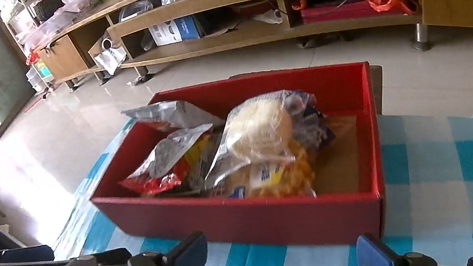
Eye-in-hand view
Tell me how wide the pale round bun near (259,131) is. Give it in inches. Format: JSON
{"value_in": 2.2}
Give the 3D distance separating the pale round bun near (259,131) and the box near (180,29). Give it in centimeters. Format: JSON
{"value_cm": 96.0}
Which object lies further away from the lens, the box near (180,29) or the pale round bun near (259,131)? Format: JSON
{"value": "box"}
